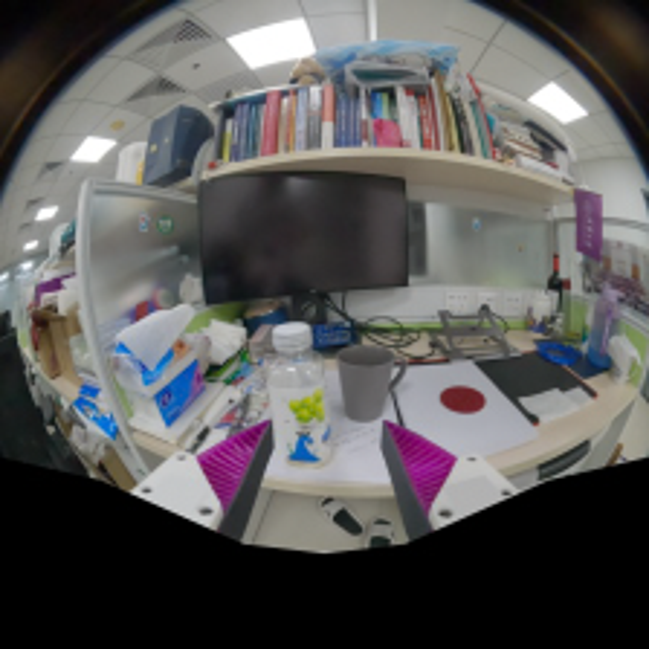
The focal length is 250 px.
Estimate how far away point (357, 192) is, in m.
0.575
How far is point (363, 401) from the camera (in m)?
0.357
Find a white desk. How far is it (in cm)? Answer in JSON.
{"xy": [343, 459], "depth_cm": 30.0}
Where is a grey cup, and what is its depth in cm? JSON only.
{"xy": [366, 380], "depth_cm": 34.4}
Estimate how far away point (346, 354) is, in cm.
39.1
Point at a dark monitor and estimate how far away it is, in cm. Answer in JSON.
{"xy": [302, 233], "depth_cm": 58.0}
